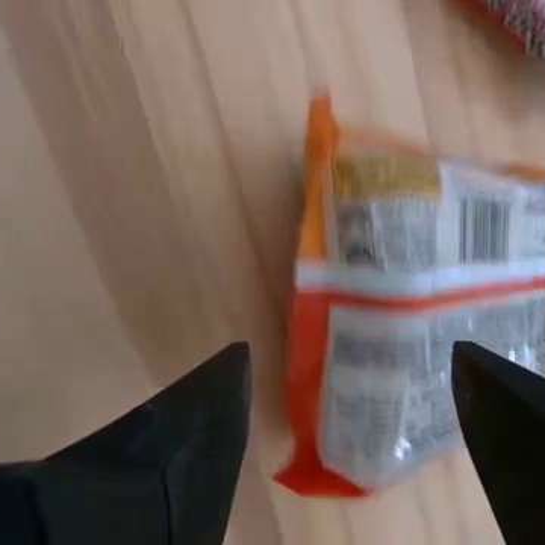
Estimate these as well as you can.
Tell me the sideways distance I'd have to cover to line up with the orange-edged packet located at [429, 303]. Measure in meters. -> 0.02 meters right.
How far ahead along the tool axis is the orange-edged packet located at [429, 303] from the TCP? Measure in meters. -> 0.03 meters along the approach axis.
